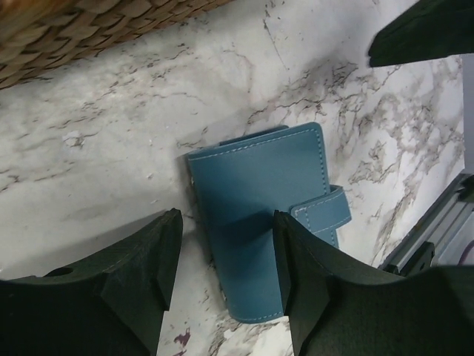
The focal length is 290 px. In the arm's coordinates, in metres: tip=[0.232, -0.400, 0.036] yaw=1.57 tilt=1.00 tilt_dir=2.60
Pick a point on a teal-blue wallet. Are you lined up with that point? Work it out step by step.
Teal-blue wallet: at (252, 176)
Spot straight below the gripper: (226, 218)
Gap right in the picture ~ 0.010 m
Gap up in the picture ~ 0.022 m
Picture right, in the arm's axes = (cos(yaw), sin(yaw)) = (cos(1.57), sin(1.57)) = (0.001, 1.000)
Picture up, in the arm's axes = (-sin(yaw), cos(yaw)) = (-1.000, 0.001)
Move = gap right * picture right + gap up * picture up = 0.010 * (0.001, 1.000) + 0.022 * (-1.000, 0.001) = (-0.022, 0.010) m
New position = tip + move = (0.232, -0.400) + (-0.022, 0.010) = (0.210, -0.390) m
Distance to move = sqrt((-0.022)**2 + 0.010**2) = 0.024 m
Lined up (within 0.02 m)? 0.024 >= 0.02, so no
